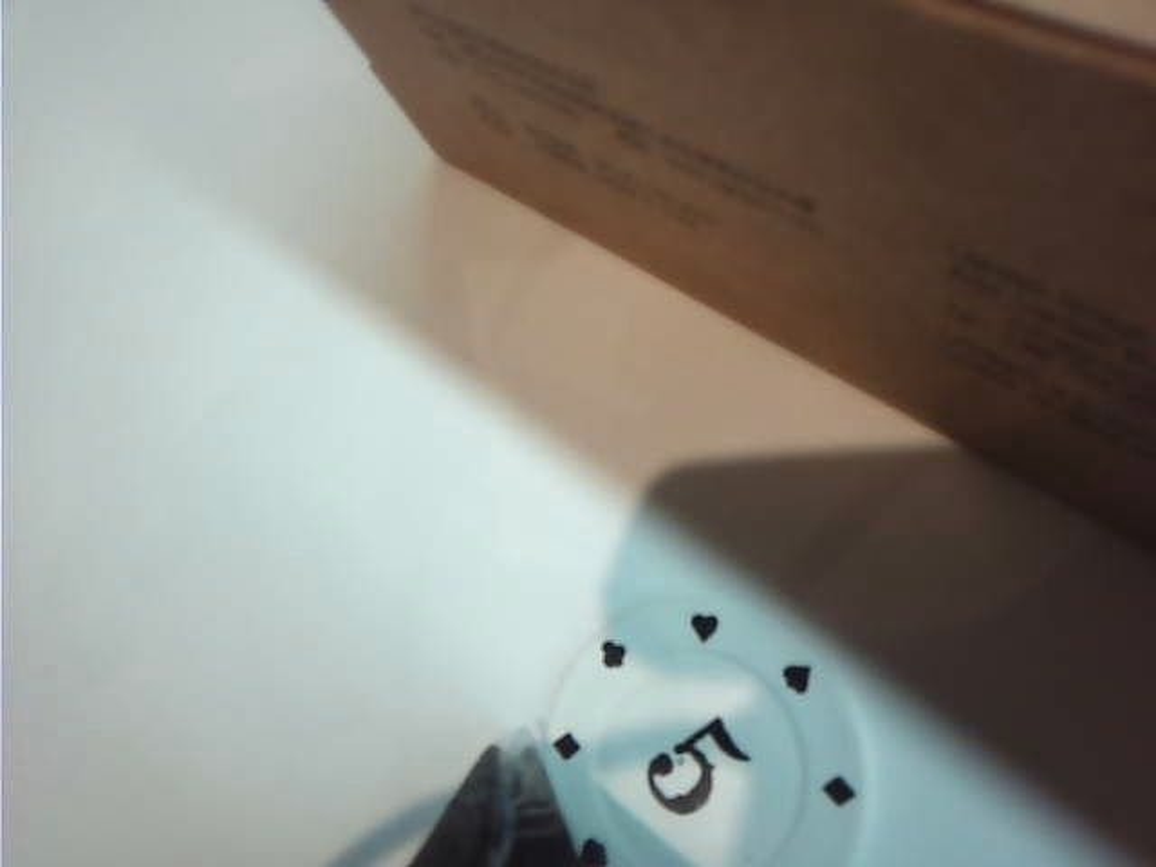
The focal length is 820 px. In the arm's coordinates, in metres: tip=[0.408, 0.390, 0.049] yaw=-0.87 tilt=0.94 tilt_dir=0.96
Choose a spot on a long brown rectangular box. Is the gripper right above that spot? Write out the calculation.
Long brown rectangular box: pixel (905, 185)
Spot straight below the gripper: (526, 749)
Error right in the picture ≈ 0.046 m
Error up in the picture ≈ 0.039 m
Picture right, in the arm's axes = (cos(yaw), sin(yaw)) = (cos(-0.87), sin(-0.87)) = (0.645, -0.764)
Picture up, in the arm's axes = (-sin(yaw), cos(yaw)) = (0.764, 0.645)
Move = error right * picture right + error up * picture up = 0.046 * (0.645, -0.764) + 0.039 * (0.764, 0.645) = (0.059, -0.010) m
Goal = tip + move = (0.408, 0.390) + (0.059, -0.010) = (0.467, 0.380) m
Distance to move = sqrt(0.059^2 + (-0.010)^2) = 0.060 m
Lined up (within 0.02 m)? 0.060 >= 0.02, so no
